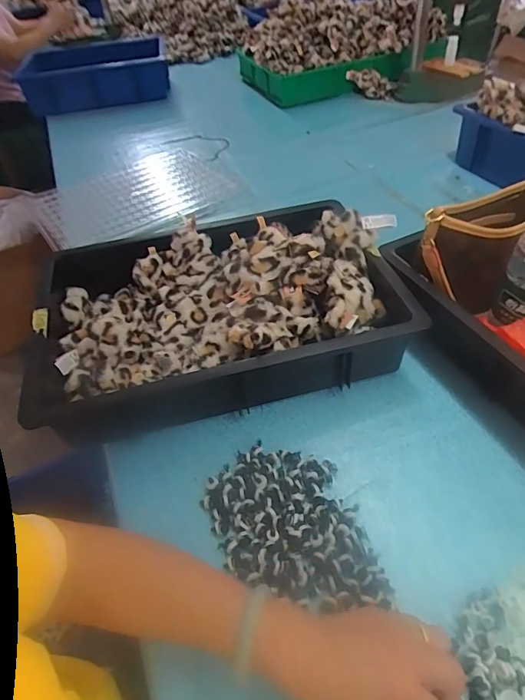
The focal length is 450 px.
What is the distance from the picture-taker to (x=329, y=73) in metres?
1.22

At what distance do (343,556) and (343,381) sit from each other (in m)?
0.19

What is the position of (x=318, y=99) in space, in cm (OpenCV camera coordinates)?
(15.0, -66.7, 120.3)

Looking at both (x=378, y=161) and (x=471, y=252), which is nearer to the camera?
(x=471, y=252)

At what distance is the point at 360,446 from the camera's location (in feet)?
1.63

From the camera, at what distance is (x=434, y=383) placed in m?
0.55

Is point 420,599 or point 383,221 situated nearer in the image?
point 420,599

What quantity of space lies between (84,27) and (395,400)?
1.82 meters

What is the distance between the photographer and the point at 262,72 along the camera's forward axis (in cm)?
120.2

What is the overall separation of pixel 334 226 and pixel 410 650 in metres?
0.46

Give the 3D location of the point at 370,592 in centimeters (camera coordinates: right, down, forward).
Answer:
(9.3, 20.9, 39.0)

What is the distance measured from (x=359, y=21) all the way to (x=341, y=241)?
3.683 feet

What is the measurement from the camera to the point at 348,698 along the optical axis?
11.50 inches

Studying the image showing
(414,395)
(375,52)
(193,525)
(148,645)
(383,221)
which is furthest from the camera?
(375,52)

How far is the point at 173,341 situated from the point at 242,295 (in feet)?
0.35

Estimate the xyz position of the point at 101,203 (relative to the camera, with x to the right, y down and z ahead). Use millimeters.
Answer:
(-308, -282, 866)

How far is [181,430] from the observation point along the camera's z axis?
0.52m

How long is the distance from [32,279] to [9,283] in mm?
91

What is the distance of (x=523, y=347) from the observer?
0.48 m

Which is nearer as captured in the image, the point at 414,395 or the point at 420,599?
the point at 420,599

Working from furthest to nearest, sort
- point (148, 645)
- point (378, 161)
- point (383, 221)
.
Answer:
point (378, 161) > point (383, 221) > point (148, 645)

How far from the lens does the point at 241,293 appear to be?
21.99 inches

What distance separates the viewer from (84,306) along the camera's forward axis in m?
0.62
